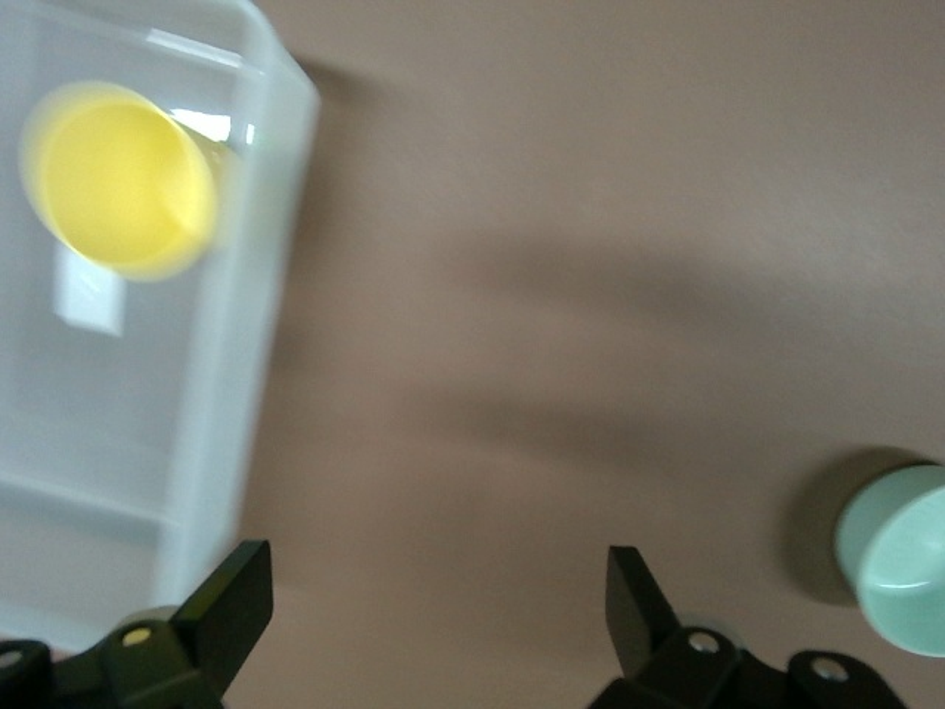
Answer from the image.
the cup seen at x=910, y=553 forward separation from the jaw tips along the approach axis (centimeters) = 21.0
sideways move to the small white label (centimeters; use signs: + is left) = +22.8
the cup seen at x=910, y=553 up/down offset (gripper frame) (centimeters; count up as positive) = -8.6
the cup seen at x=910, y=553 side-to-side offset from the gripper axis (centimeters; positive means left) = -30.1
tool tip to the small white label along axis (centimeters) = 19.0
